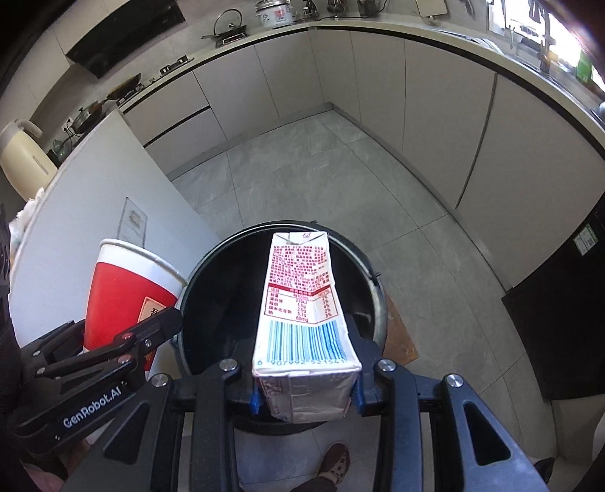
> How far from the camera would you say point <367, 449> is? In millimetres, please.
about 611 millimetres
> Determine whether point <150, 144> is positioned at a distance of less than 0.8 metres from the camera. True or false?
false
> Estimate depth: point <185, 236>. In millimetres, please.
about 608 millimetres
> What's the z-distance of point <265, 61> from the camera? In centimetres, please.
about 114.0 centimetres
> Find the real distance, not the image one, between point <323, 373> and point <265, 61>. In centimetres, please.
about 177.8 centimetres
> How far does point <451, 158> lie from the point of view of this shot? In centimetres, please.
about 74.8 centimetres
